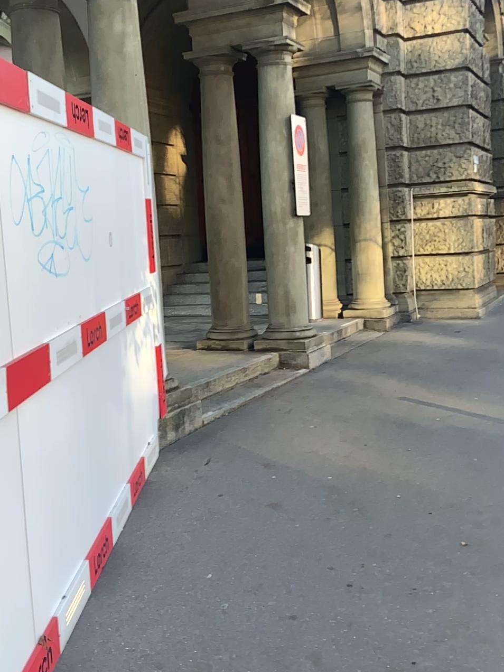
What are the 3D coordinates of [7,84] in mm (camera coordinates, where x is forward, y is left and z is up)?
(2775, 820, 842)

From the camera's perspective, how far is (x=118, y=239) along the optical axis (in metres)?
4.36

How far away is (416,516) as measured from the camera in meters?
4.31

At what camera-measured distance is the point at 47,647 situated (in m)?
2.86

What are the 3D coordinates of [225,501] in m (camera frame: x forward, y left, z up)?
(4.70, 0.15, -0.91)

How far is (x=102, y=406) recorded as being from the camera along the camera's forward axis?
4.06m

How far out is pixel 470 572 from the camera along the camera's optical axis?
12.0ft

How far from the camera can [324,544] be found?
13.2 ft

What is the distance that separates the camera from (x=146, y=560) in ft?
12.9

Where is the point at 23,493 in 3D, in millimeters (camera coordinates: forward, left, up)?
(2831, 759, -520)

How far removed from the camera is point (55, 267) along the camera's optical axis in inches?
130

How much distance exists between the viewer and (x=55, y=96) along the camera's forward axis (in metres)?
3.36

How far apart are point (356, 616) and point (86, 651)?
1023 millimetres
